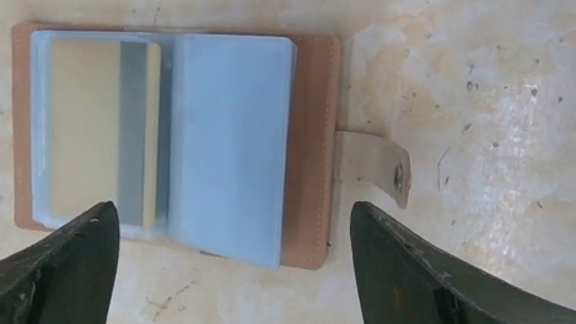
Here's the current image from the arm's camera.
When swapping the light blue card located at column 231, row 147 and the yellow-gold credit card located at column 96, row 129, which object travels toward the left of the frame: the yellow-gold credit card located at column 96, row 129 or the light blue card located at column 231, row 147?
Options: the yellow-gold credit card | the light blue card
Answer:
the light blue card
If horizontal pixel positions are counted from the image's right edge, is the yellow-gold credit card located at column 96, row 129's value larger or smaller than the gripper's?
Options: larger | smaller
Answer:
larger
